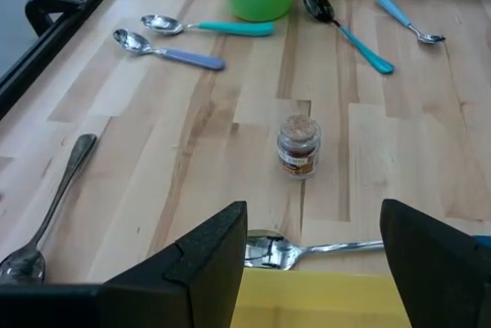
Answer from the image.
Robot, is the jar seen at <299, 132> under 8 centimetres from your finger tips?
nope
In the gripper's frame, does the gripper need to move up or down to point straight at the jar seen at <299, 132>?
down
